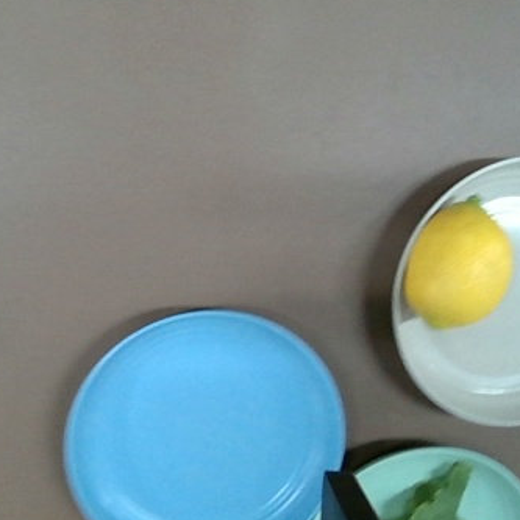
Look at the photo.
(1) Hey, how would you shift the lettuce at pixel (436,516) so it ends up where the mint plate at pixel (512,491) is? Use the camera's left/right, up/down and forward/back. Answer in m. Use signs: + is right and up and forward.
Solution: [+0.059, +0.018, +0.001]
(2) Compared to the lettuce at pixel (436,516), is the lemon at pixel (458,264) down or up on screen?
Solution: up
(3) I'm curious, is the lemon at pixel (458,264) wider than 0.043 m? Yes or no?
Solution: Yes.
